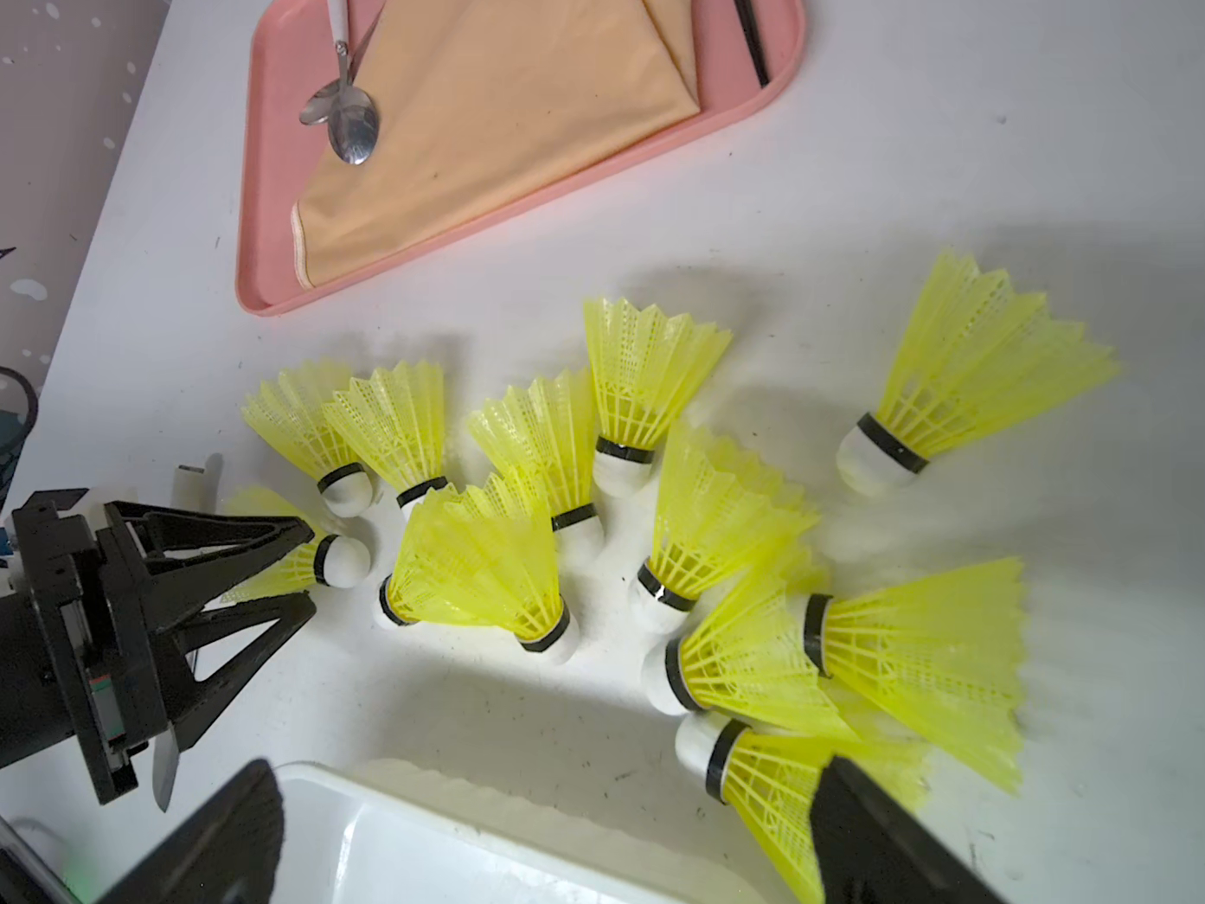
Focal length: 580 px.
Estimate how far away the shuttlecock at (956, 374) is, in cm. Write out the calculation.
True size ≈ 5.2 cm
Edge pixels: (918, 300), (987, 435)
Size in pixels = √((987 − 918)² + (435 − 300)²) = 152 px
Distance from the camera = focal length × true size ÷ size in pixels = 580 × 5.2 ÷ 152 = 19.8 cm
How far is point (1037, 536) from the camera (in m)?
0.204
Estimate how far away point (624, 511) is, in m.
0.270
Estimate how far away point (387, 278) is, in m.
0.364
